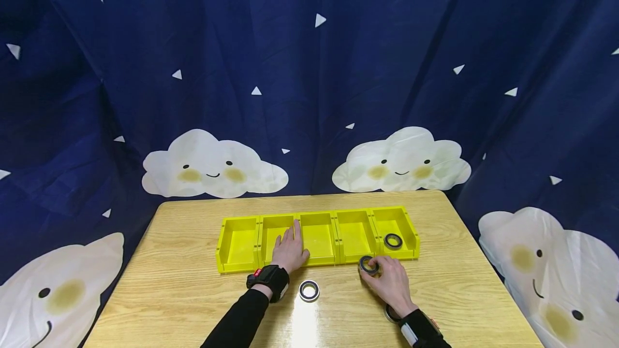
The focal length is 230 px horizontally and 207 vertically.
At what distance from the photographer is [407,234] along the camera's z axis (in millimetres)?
653

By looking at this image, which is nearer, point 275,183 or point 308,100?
point 308,100

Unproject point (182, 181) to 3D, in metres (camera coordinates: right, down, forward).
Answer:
(-0.398, 0.029, 0.740)

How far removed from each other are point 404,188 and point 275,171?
456 mm

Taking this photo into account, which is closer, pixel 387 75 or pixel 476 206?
pixel 387 75

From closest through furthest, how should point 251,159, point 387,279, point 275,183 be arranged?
point 387,279 → point 251,159 → point 275,183

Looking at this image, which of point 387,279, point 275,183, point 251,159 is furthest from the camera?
point 275,183

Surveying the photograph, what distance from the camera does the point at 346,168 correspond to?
2.408ft

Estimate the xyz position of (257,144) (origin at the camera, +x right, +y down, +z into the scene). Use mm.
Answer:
(-137, -91, 652)

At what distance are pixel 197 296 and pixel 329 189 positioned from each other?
501 millimetres

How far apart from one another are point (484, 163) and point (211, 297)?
0.836 meters

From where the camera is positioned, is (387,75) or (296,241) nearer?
(387,75)

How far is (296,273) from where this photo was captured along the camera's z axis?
0.617m

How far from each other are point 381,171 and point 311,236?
319mm

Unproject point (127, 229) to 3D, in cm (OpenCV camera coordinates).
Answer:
(-48.8, 17.0, 63.1)

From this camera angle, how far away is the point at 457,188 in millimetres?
791

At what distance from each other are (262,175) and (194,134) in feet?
0.772

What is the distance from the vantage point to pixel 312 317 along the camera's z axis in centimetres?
53.7

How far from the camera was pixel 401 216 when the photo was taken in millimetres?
679

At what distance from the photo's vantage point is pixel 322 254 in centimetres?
65.5

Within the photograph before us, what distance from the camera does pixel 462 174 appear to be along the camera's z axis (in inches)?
30.62

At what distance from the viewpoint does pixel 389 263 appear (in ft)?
1.735

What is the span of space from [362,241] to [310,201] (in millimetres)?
223
